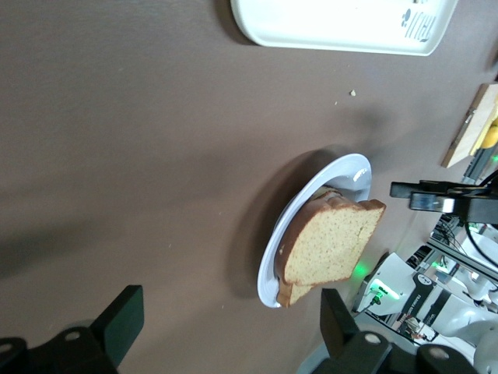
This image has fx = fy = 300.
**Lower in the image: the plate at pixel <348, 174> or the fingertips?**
The fingertips

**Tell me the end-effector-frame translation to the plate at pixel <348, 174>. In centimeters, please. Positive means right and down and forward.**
+12.9, -6.3, +21.2

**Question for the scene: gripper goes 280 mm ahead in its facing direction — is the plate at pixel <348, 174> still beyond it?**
No

